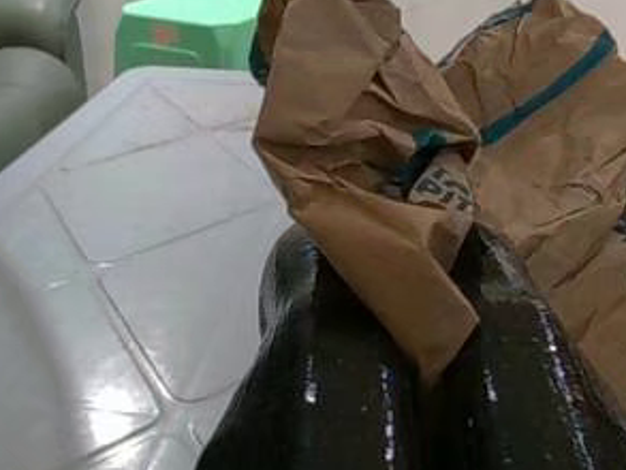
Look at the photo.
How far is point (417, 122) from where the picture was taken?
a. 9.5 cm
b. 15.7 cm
a
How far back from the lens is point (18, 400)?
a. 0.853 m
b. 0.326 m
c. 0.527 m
b
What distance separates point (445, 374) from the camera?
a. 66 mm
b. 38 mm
a
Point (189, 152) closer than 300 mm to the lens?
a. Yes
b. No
b
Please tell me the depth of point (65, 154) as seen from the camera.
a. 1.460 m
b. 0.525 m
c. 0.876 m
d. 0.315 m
b
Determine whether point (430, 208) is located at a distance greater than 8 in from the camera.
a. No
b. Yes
a
